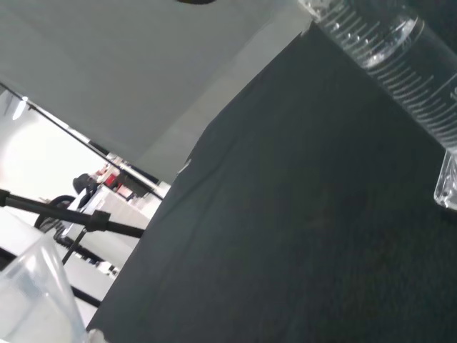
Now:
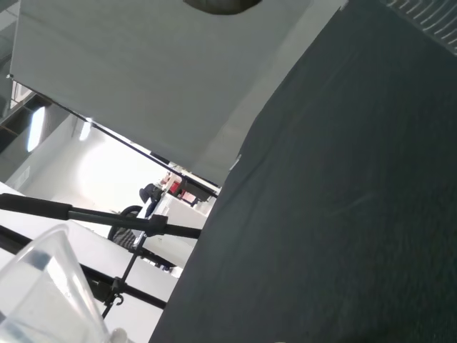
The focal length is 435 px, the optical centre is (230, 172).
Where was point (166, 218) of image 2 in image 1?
[109, 215]
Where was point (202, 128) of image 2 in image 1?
[149, 125]
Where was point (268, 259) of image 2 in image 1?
[217, 269]
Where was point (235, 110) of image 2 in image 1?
[184, 111]
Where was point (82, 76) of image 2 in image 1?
[27, 55]
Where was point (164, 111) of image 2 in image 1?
[111, 102]
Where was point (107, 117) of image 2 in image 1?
[49, 101]
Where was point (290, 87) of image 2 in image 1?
[246, 101]
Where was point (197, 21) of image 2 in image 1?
[156, 18]
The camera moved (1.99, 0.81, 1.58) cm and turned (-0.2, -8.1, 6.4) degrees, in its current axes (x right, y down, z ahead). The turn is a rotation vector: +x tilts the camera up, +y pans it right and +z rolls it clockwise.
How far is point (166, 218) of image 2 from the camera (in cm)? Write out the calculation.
In image 1: (109, 215)
Lens distortion: small
With the camera's turn undone = (109, 215) rotated by (0.2, 8.1, -6.4) degrees = (178, 222)
Shift in x = 178 − 166 = 12 px
Pixels from centre = 178 − 230 = -52 px
Depth = (focal length × move right − pixels from centre × move ahead) ÷ shift = (435 × 1.99 − (-52) × 1.58) ÷ 12 = (865.65 − (-82.16)) ÷ 12 = 947.81 ÷ 12 = 79.0 cm
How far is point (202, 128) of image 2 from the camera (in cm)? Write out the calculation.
In image 1: (149, 125)
Lens distortion: small
With the camera's turn undone = (149, 125) rotated by (0.2, 8.1, -6.4) degrees = (207, 130)
Shift in x = 207 − 202 = 5 px, too small to triangulate
Depth by eye ≈ 210.8 cm
